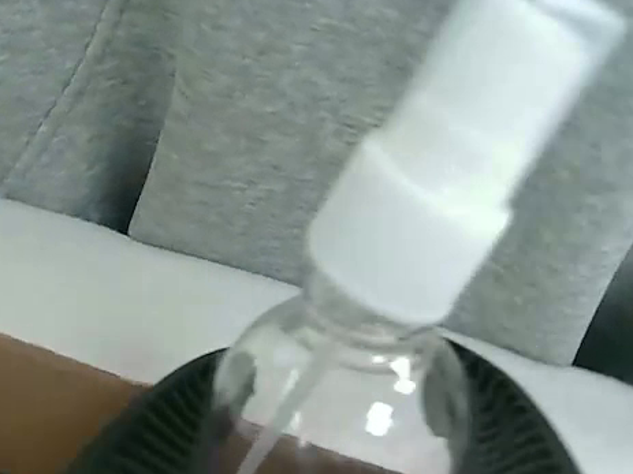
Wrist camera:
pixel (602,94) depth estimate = 177 millimeters.
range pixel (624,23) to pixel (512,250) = 82 millimeters.
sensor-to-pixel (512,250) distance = 217 millimeters.
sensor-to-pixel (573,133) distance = 186 millimeters.
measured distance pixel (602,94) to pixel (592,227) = 47 millimeters.
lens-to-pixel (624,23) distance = 165 millimeters.
